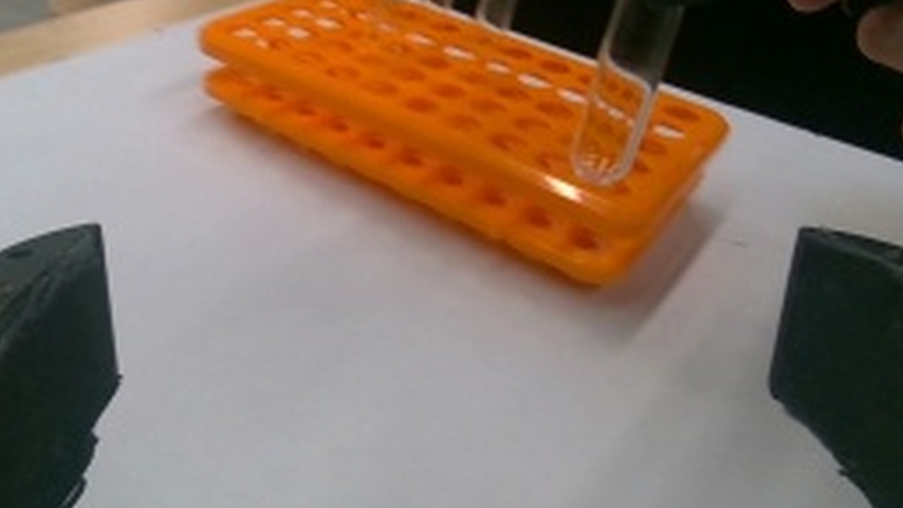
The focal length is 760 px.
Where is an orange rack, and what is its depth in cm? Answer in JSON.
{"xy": [439, 103], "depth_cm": 34.5}
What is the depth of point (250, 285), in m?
0.307
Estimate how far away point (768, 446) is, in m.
0.265
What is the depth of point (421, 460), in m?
0.246
